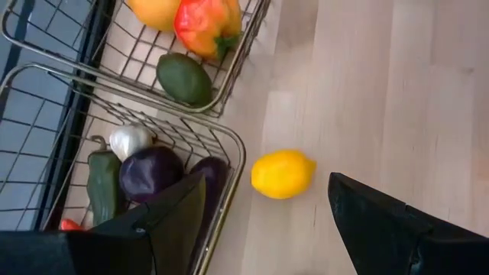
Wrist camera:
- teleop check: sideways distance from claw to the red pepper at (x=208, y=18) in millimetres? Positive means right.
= -51
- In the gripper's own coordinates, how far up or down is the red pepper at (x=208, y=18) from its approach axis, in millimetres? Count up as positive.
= 87
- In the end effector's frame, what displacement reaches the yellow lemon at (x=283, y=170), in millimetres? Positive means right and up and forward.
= (26, -59, 128)
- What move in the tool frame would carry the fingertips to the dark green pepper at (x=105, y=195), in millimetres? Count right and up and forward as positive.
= (-170, -98, 142)
